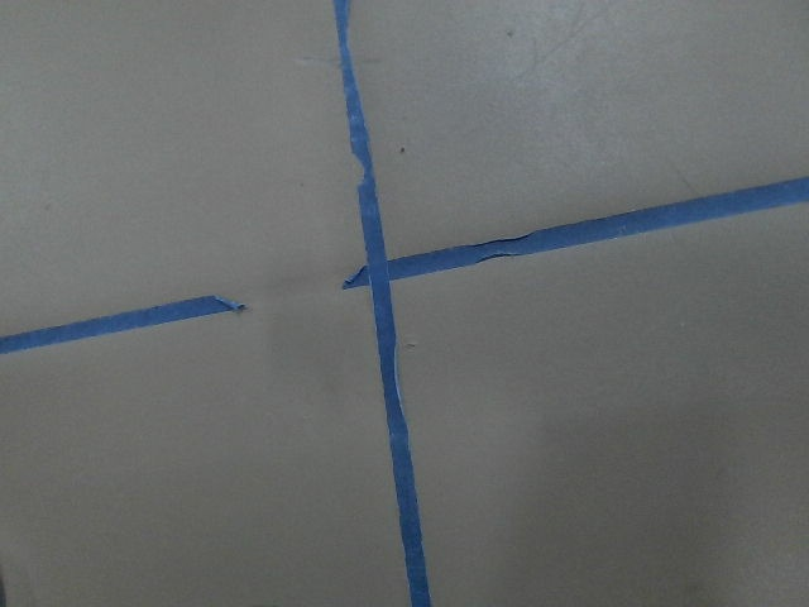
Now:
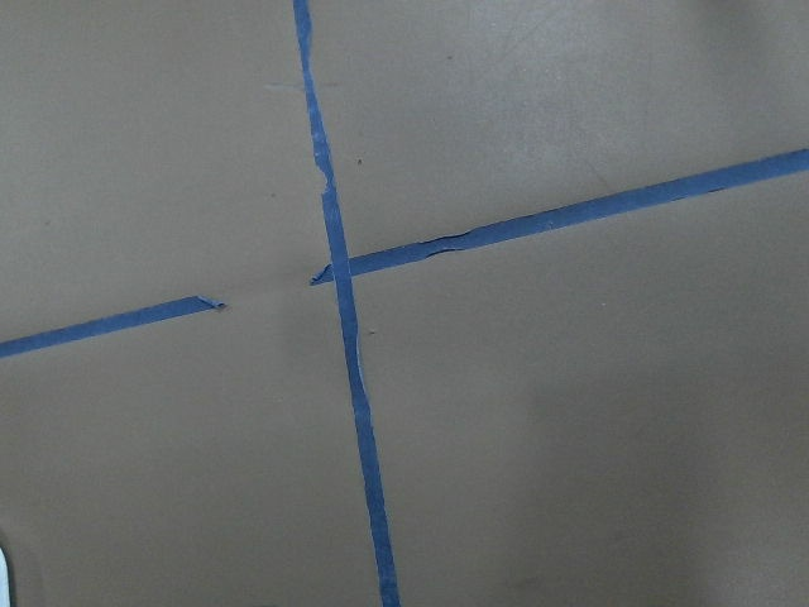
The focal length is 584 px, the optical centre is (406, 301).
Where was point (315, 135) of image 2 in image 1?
[352, 119]
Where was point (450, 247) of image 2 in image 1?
[505, 251]
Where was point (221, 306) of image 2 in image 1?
[241, 308]
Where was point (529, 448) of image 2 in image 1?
[590, 484]
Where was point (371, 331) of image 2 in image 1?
[411, 344]
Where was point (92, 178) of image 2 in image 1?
[98, 159]
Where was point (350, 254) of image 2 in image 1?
[389, 256]
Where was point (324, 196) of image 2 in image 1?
[360, 188]
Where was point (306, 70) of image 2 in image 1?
[343, 43]
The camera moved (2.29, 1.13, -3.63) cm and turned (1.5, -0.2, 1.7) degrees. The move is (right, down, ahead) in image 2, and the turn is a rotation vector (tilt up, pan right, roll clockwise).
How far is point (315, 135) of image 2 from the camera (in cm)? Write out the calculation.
Match in image 1: (352, 119)
Lens distortion: small
Corrected for the turn = (352, 119) rotated by (-1.5, 0.2, -1.7) degrees = (349, 137)
Disparity in x = 349 - 315 = 34 px
Pixels from centre = 349 - 406 = -57 px
Depth = (focal length * move right - pixels from centre * move ahead) / disparity = (584 * 2.29 - (-57) * (-3.63)) / 34 = (1337.36 - 206.91) / 34 = 1130.45 / 34 = 33.2 cm
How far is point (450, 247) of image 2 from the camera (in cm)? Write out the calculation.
Match in image 1: (505, 251)
Lens distortion: small
Corrected for the turn = (505, 251) rotated by (-1.5, 0.2, -1.7) degrees = (506, 263)
Disparity in x = 506 - 450 = 56 px
Pixels from centre = 506 - 406 = 100 px
Depth = (focal length * move right - pixels from centre * move ahead) / disparity = (584 * 2.29 - 100 * (-3.63)) / 56 = (1337.36 - (-363)) / 56 = 1700.36 / 56 = 30.4 cm
